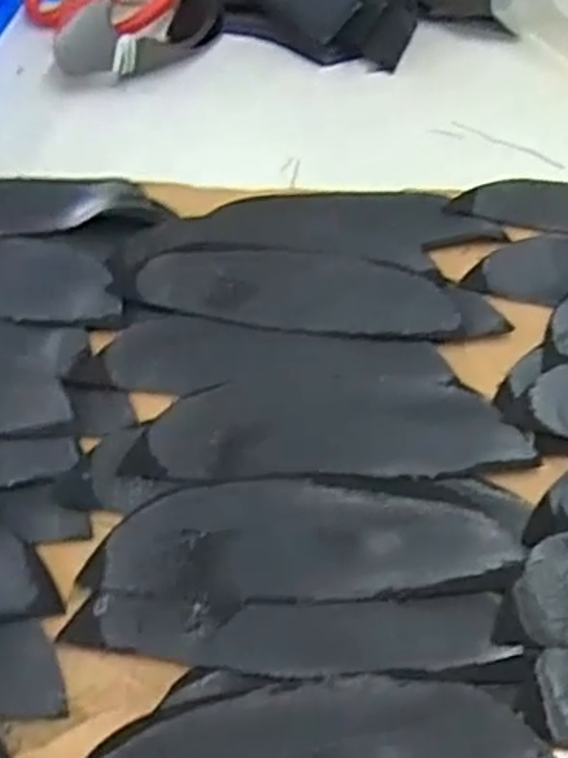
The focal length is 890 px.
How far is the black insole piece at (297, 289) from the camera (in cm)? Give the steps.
Edges: (130, 284), (503, 318)
Physical size ≈ 16.2 cm
Size in the image = sqrt((503 - 130)^2 + (318 - 284)^2) = 375 px
Distance = focal length * physical size / size in the image = 890 * 16.2 / 375 = 38.4 cm
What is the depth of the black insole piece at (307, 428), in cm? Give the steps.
Edges: (125, 460), (537, 449)
Physical size ≈ 15.8 cm
Size in the image = sqrt((537 - 125)^2 + (460 - 449)^2) = 412 px
Distance = focal length * physical size / size in the image = 890 * 15.8 / 412 = 34.1 cm
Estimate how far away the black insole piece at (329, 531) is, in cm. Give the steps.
Edges: (96, 554), (524, 554)
Physical size ≈ 14.8 cm
Size in the image = 524 - 96 = 428 px
Distance = focal length * physical size / size in the image = 890 * 14.8 / 428 = 30.8 cm
